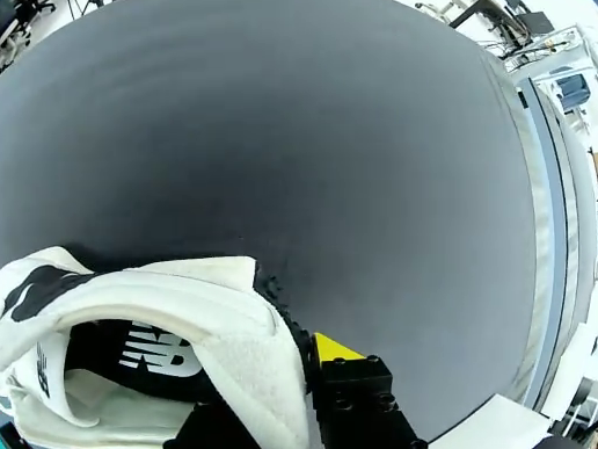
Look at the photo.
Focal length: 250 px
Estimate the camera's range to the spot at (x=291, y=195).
18.3 cm
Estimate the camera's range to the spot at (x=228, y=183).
17.3 cm
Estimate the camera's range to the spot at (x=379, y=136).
20.7 cm
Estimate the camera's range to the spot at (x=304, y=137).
18.9 cm
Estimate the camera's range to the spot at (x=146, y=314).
6.4 cm
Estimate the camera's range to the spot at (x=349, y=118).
20.1 cm
